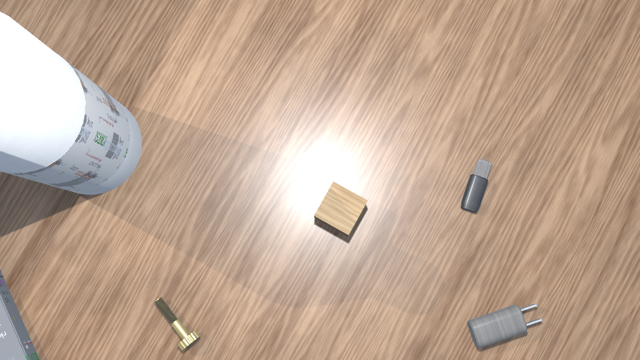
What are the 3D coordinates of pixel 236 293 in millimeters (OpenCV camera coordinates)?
(-72, 98, 634)

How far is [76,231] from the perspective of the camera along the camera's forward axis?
0.641 meters

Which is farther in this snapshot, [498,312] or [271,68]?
[271,68]

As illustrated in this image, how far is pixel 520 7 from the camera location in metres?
0.661

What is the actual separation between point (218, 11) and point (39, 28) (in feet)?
0.526

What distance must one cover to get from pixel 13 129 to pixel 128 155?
0.201 metres

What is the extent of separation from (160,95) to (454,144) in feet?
0.861

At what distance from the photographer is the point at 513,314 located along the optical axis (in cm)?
61.2

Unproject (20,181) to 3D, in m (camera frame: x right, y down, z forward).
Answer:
(-0.262, 0.002, 0.646)

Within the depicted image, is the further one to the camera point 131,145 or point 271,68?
point 271,68

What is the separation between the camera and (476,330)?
2.003 feet

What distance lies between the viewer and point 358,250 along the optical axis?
63.8 cm

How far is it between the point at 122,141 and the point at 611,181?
41.5cm

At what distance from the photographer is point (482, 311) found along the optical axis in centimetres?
63.1

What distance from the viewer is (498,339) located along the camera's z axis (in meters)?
0.611

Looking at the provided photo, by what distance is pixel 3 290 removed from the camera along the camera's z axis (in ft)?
2.052

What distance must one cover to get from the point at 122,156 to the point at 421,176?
0.830 ft

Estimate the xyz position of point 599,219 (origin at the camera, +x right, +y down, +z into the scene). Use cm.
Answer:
(24.1, 3.4, 63.9)

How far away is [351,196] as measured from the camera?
2.002ft

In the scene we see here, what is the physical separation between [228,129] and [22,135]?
245 millimetres
